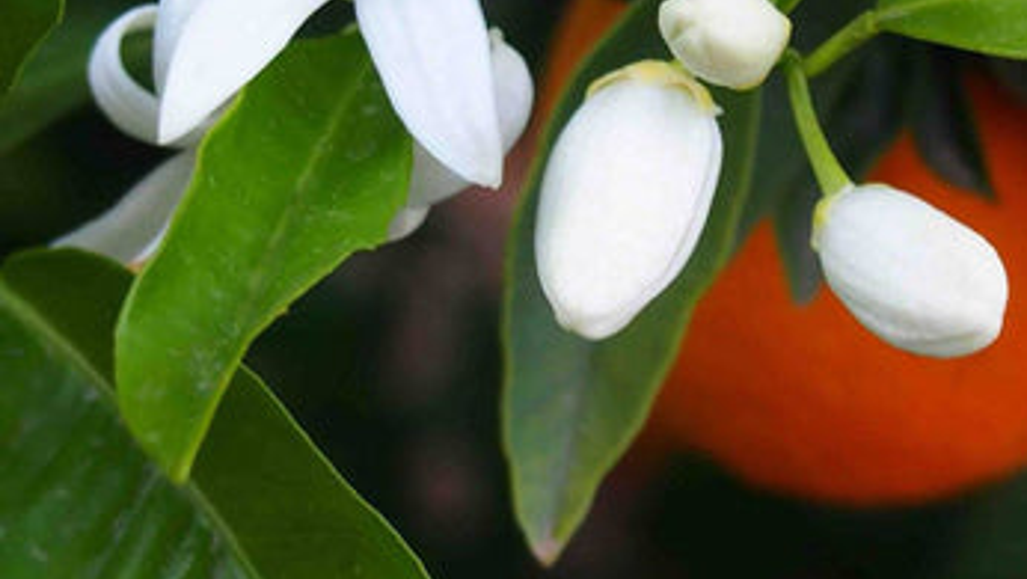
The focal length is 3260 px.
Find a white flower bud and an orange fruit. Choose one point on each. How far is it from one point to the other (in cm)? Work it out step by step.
White flower bud: at (624, 197), depth: about 24.1 cm
Orange fruit: at (921, 405), depth: about 33.6 cm
Offset in the image plane: about 4.0 cm
Depth offset = 33.6 - 24.1 = 9.5 cm
Total distance = sqrt(offset in the image plane^2 + depth offset^2) = sqrt(4.0^2 + 9.5^2) = 10.3 cm
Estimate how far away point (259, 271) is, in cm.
24.6
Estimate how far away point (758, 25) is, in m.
0.249
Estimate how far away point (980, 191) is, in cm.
32.8
